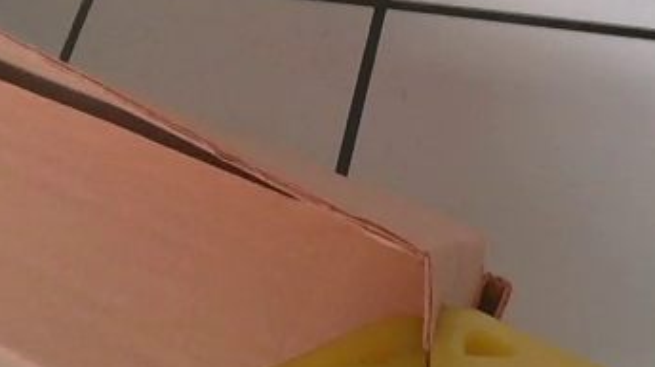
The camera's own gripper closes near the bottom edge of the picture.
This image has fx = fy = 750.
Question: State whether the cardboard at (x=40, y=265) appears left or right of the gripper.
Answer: Left.

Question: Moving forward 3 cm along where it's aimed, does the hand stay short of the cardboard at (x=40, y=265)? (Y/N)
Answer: N.

